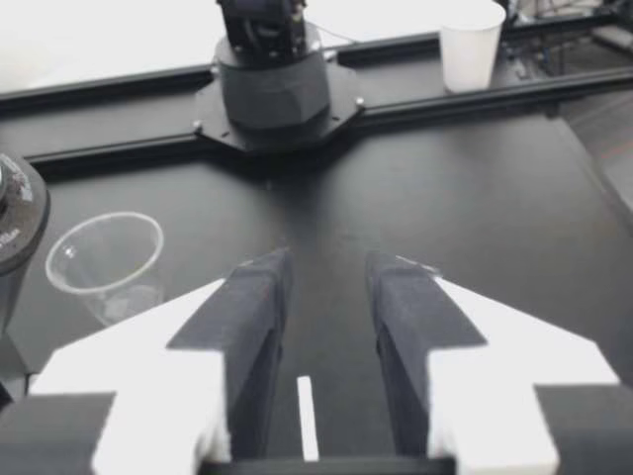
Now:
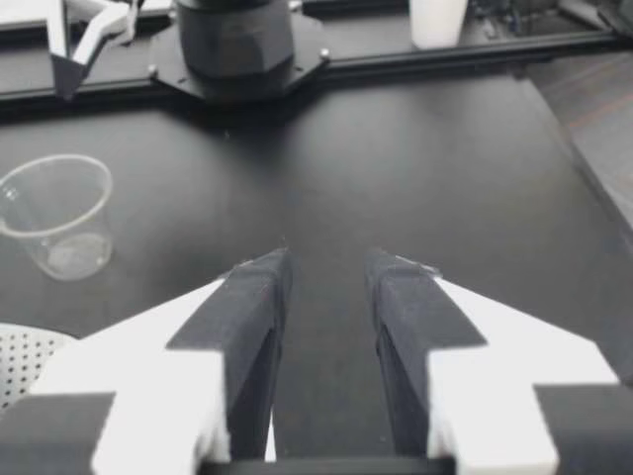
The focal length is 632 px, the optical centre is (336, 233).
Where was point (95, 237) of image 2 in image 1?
[148, 290]
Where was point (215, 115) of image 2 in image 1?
[256, 166]
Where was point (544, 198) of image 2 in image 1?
[580, 237]
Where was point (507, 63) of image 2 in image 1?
[539, 103]
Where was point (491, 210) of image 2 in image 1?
[526, 250]
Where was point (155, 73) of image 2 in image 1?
[200, 128]
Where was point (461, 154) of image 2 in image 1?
[495, 196]
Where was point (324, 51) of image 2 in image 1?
[359, 100]
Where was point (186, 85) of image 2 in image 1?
[229, 138]
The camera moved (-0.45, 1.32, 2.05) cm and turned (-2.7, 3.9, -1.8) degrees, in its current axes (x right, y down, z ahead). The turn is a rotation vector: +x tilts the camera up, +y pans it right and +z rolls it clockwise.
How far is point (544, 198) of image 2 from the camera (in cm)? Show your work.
Match in image 1: (580, 237)
Lens distortion: small
Without the rotation = (580, 237) rotated by (2.7, -3.9, 1.8) degrees = (532, 214)
Shift in y = 214 - 198 = 16 px
Pixels from centre = 214 - 233 = -19 px
Depth = (focal length * move down - pixels from centre * move ahead) / shift = (632 * 1.32 - (-19) * 2.05) / 16 = (834.24 - (-38.95)) / 16 = 873.19 / 16 = 54.6 cm
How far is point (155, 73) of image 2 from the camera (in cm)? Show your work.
Match in image 1: (200, 128)
Lens distortion: small
Without the rotation = (200, 128) rotated by (2.7, -3.9, 1.8) degrees = (157, 90)
Shift in y = 90 - 73 = 17 px
Pixels from centre = 90 - 233 = -143 px
Depth = (focal length * move down - pixels from centre * move ahead) / shift = (632 * 1.32 - (-143) * 2.05) / 17 = (834.24 - (-293.15)) / 17 = 1127.39 / 17 = 66.3 cm
